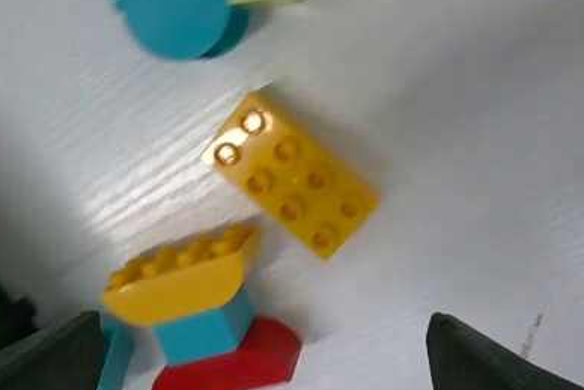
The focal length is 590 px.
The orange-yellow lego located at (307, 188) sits 0.084 meters from the gripper's fingertips.
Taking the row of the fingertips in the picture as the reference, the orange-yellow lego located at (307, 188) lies above it.
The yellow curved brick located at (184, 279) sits 0.087 meters from the gripper's fingertips.
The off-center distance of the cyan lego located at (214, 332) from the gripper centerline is 0.023 meters left.
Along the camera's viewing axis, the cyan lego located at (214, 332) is 0.234 meters out.
